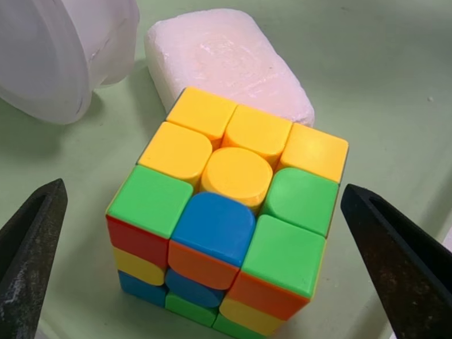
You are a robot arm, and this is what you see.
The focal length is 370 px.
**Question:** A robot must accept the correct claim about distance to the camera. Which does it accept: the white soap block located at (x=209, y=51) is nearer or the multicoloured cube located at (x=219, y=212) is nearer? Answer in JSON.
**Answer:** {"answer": "the multicoloured cube is nearer"}

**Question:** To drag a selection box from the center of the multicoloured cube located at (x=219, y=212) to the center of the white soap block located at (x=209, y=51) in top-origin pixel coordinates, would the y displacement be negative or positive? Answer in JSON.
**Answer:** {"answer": "negative"}

